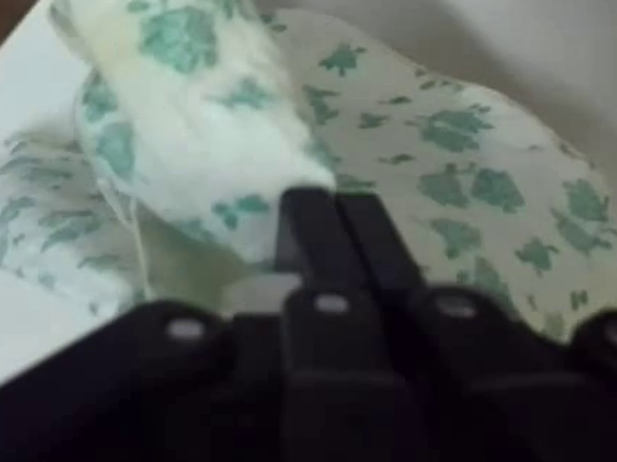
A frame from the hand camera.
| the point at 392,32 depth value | 405 millimetres. |
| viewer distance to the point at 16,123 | 380 millimetres. |
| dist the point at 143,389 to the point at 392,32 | 313 millimetres. |
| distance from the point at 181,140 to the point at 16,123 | 221 millimetres. |
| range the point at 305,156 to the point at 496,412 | 79 millimetres. |
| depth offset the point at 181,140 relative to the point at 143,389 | 68 millimetres. |
